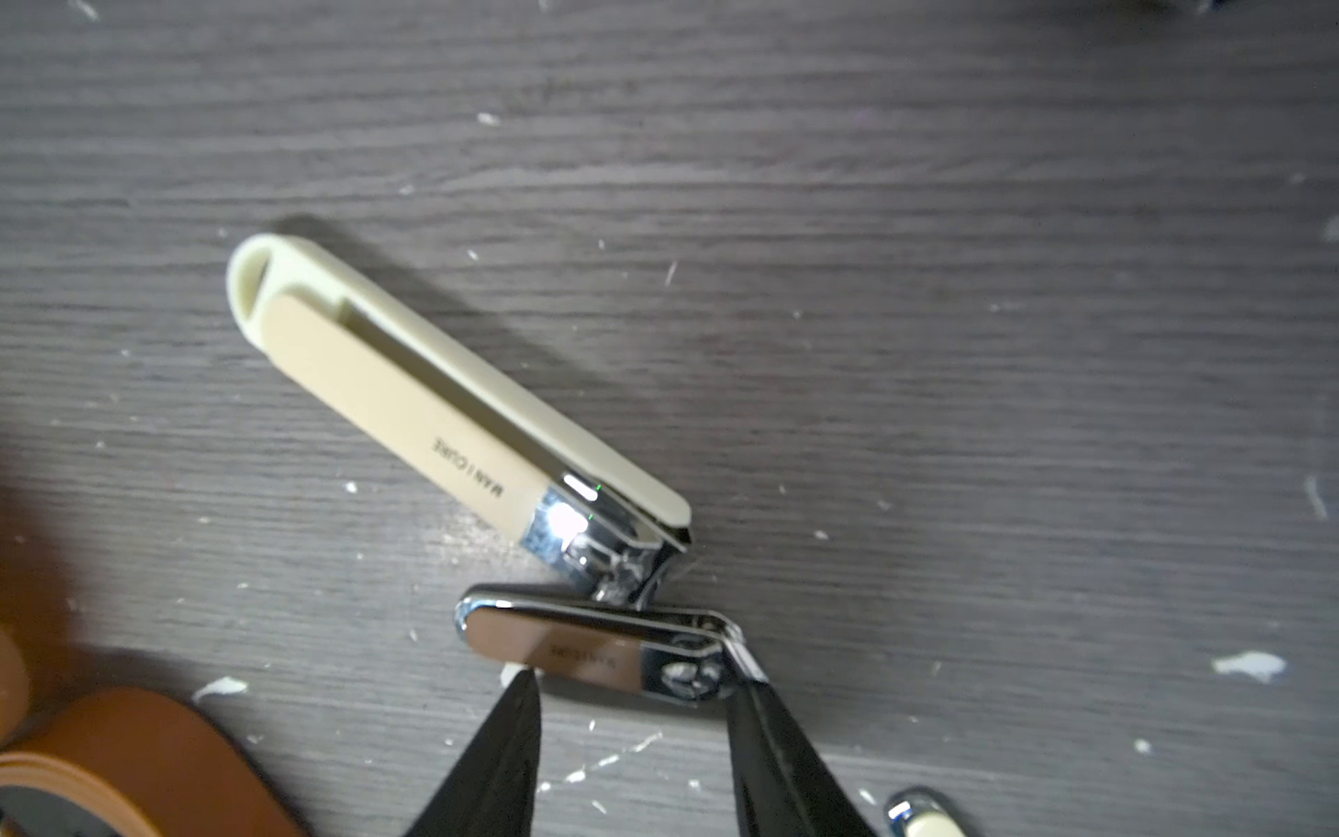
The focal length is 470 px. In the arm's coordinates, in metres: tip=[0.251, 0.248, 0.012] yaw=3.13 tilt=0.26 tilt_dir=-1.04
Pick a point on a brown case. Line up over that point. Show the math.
Brown case: at (137, 755)
Where the gripper would land: (656, 688)
Offset right in the image ≈ -0.113 m
Offset up in the image ≈ -0.018 m
Image right, in the arm's axes = (cos(yaw), sin(yaw)) = (cos(3.13), sin(3.13)) = (-1.000, 0.012)
Image up, in the arm's axes = (-sin(yaw), cos(yaw)) = (-0.012, -1.000)
Move = offset right × image right + offset up × image up = -0.113 × (-1.000, 0.012) + (-0.018) × (-0.012, -1.000) = (0.113, 0.017) m
Goal = tip + move = (0.251, 0.248) + (0.113, 0.017) = (0.364, 0.265) m
Length of the move = √(0.113² + 0.017²) = 0.114 m
Lined up before moving (within 0.02 m)? 0.114 ≥ 0.02, so no
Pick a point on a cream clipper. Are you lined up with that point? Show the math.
Cream clipper: at (434, 406)
Where the gripper would land: (656, 688)
Offset right in the image ≈ -0.034 m
Offset up in the image ≈ 0.057 m
Image right, in the arm's axes = (cos(yaw), sin(yaw)) = (cos(3.13), sin(3.13)) = (-1.000, 0.012)
Image up, in the arm's axes = (-sin(yaw), cos(yaw)) = (-0.012, -1.000)
Move = offset right × image right + offset up × image up = -0.034 × (-1.000, 0.012) + 0.057 × (-0.012, -1.000) = (0.033, -0.057) m
Goal = tip + move = (0.251, 0.248) + (0.033, -0.057) = (0.284, 0.191) m
Length of the move = √(0.033² + (-0.057)²) = 0.066 m
Lined up (within 0.02 m)? 0.066 ≥ 0.02, so no
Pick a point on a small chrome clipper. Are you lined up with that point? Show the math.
Small chrome clipper: at (580, 650)
Where the gripper would land: (656, 688)
Offset right in the image ≈ -0.014 m
Offset up in the image ≈ 0.010 m
Image right, in the arm's axes = (cos(yaw), sin(yaw)) = (cos(3.13), sin(3.13)) = (-1.000, 0.012)
Image up, in the arm's axes = (-sin(yaw), cos(yaw)) = (-0.012, -1.000)
Move = offset right × image right + offset up × image up = -0.014 × (-1.000, 0.012) + 0.010 × (-0.012, -1.000) = (0.014, -0.010) m
Goal = tip + move = (0.251, 0.248) + (0.014, -0.010) = (0.265, 0.238) m
Length of the move = √(0.014² + (-0.010)²) = 0.017 m
Lined up (within 0.02 m)? 0.017 < 0.02, so yes
